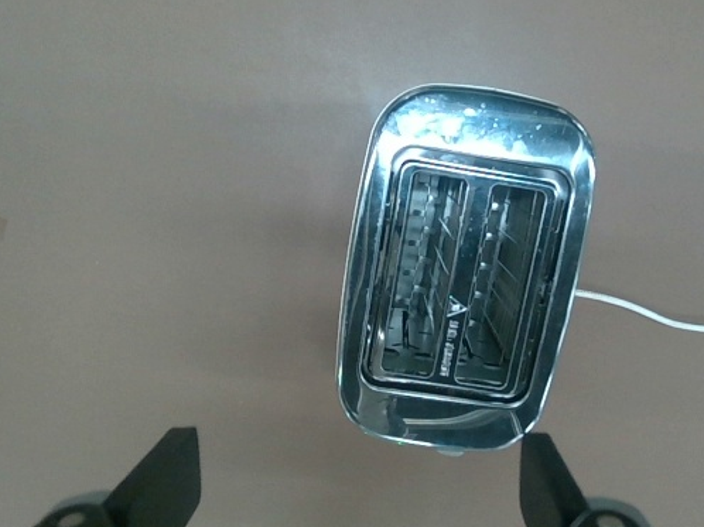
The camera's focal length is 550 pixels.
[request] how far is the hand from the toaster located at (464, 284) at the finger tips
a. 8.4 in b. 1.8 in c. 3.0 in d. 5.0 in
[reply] a. 8.4 in
